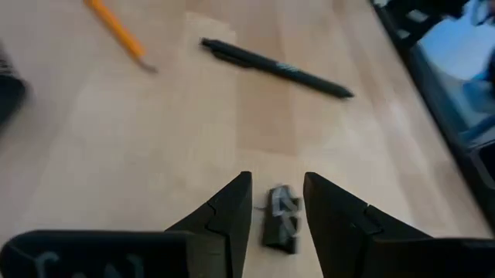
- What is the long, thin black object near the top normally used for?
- Writing or drawing
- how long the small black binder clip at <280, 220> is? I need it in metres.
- 0.036 m
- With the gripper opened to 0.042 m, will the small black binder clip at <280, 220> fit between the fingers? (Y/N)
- Y
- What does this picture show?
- A black gripper is over a light wooden surface with a black pen, an orange pencil and a small black object with silvery parts on it.
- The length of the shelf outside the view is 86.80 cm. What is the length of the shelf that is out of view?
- The shelf is 86.80 cm long.
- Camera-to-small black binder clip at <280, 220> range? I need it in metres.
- 0.133 m
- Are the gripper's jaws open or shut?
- Open
